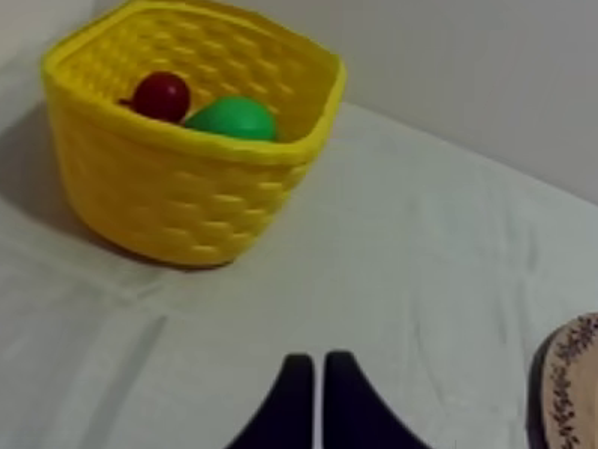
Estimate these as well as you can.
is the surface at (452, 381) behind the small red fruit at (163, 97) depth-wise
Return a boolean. false
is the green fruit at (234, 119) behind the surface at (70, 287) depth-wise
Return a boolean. true
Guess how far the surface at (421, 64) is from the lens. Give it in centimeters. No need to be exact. 61 cm
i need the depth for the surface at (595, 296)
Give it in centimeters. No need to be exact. 48 cm
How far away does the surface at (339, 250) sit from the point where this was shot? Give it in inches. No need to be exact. 17 in
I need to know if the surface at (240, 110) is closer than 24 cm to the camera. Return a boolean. false
